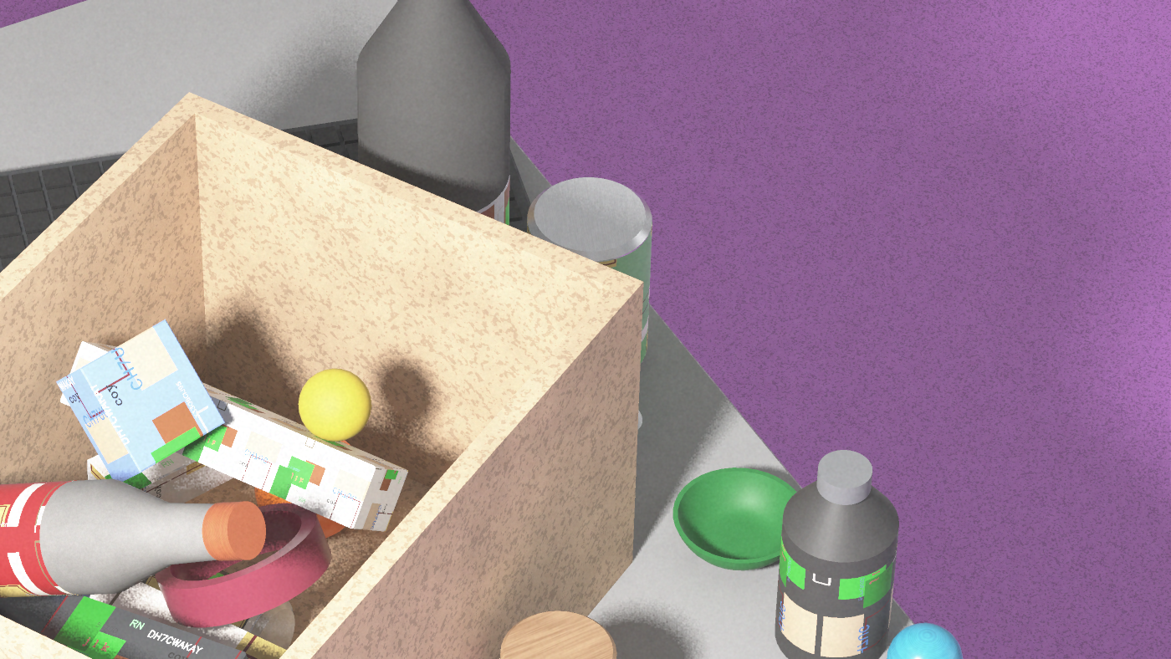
> Guess how far the ball at (334,405) is from the lens. Give it in m.
2.46 metres
> Check: pixel (567,254) nearer than 4.7 metres to camera? Reply YES or NO.
YES
> Who's farther from the camera here, pixel (725,220) or the bowl at (733,517)?
pixel (725,220)
> Distance of the bottle at (111,536) from camera < 3 metres? Reply YES or NO.
YES
> What depth would a depth sensor at the camera report for pixel (1003,270)? Give it in m.
3.76 metres
> What's the range from the camera to pixel (227,492)? Give it in m.
2.66 metres
> What's the range from the camera to pixel (113,275)? Give it in m.
2.56 metres
> The ball at (334,405) to pixel (725,220), how far? Give it in m.
1.36 metres
